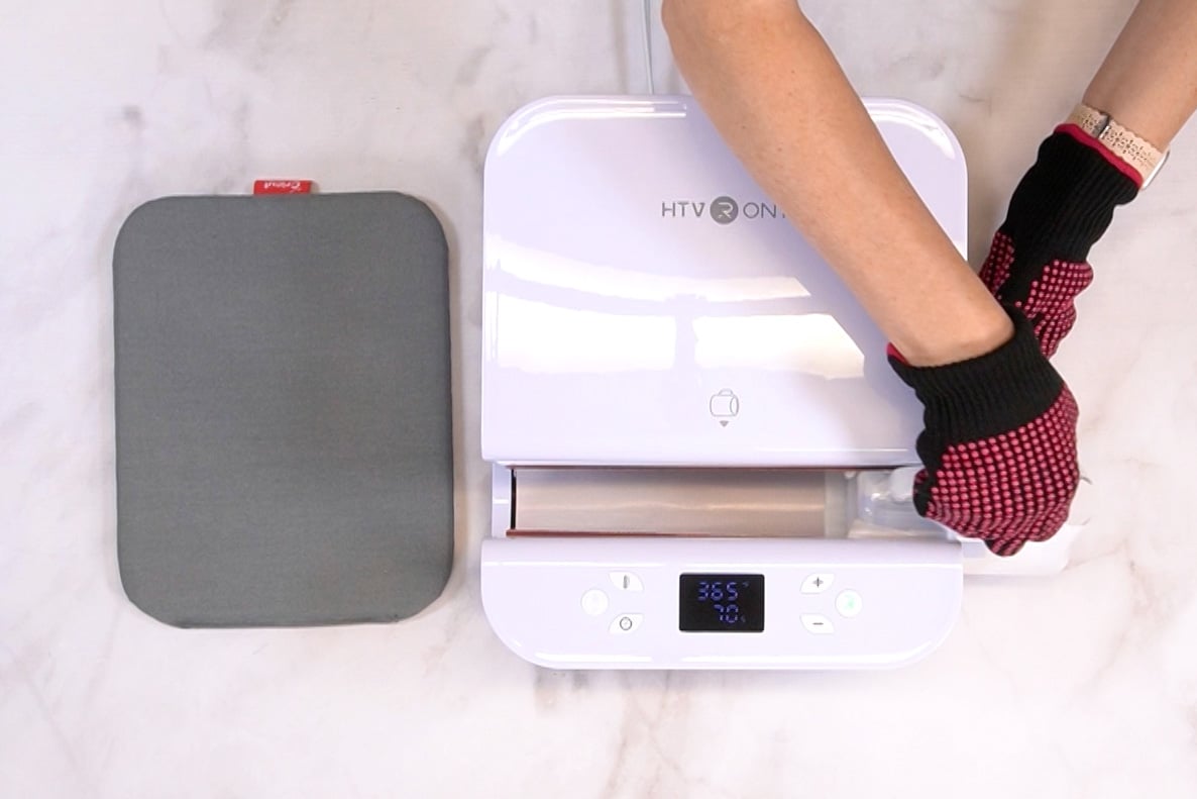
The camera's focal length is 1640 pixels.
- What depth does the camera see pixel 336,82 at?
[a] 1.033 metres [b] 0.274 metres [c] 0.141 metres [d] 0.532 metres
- a
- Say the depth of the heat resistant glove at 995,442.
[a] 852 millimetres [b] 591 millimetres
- a
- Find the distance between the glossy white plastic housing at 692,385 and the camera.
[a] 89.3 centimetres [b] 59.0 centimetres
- a
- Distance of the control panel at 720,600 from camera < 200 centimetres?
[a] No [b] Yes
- b
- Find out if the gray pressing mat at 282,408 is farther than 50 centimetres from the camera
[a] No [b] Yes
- b
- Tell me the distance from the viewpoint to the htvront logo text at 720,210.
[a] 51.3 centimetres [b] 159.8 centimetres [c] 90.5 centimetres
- c
